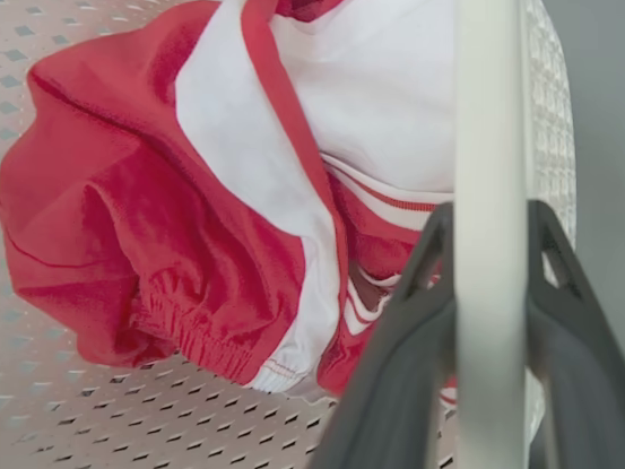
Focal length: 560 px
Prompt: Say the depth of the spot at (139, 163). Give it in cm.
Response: 24.1 cm.

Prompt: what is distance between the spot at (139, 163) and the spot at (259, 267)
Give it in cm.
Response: 6.2 cm.

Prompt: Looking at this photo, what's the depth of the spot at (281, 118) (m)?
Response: 0.195 m.

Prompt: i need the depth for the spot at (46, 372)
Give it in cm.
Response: 29.6 cm.

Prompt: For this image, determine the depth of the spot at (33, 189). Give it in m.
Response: 0.263 m.

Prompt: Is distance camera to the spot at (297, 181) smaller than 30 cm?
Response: Yep.

